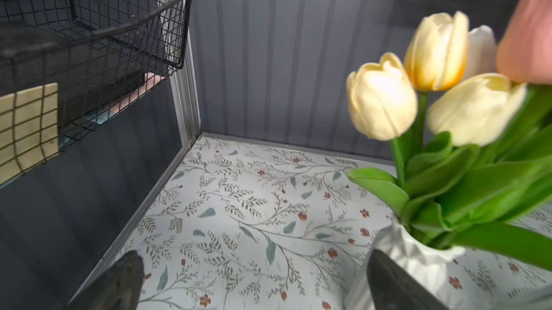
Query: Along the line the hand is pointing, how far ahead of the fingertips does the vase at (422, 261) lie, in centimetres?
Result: Approx. 6.1 cm
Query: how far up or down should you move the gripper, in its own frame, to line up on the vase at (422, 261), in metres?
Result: Down 0.088 m
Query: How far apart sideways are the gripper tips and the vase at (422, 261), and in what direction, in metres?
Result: Right 0.140 m
